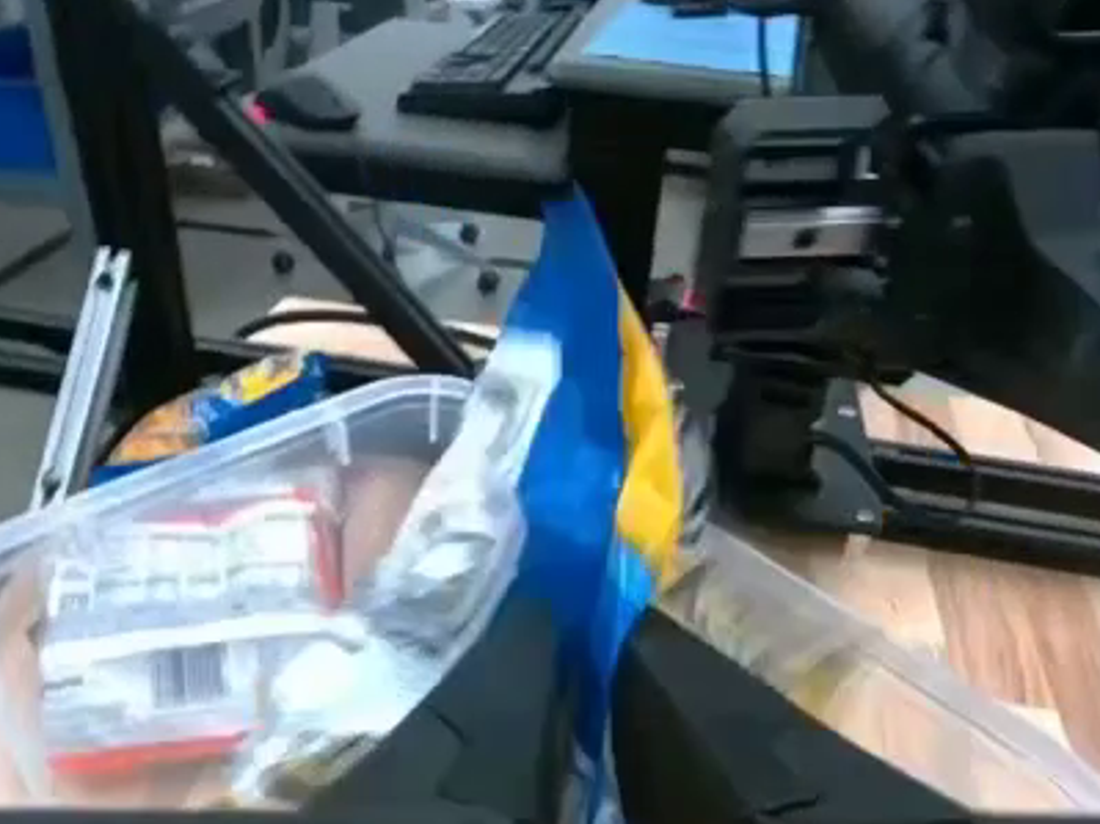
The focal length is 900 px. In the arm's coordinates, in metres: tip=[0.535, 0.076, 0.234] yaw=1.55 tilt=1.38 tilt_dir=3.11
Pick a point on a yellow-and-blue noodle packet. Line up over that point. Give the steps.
Yellow-and-blue noodle packet: at (574, 450)
Spot straight below the gripper: (579, 633)
Offset right in the picture ≈ -0.002 m
Offset up in the picture ≈ 0.006 m
Picture right, in the arm's axes = (cos(yaw), sin(yaw)) = (cos(1.55), sin(1.55)) = (0.021, 1.000)
Picture up, in the arm's axes = (-sin(yaw), cos(yaw)) = (-1.000, 0.021)
Move = offset right · picture right + offset up · picture up = -0.002 · (0.021, 1.000) + 0.006 · (-1.000, 0.021) = (-0.006, -0.002) m
New position = tip + move = (0.535, 0.076) + (-0.006, -0.002) = (0.529, 0.074) m
Distance to move = √((-0.006)² + (-0.002)²) = 0.006 m
Already lined up (within 0.02 m)? 0.006 < 0.02, so yes
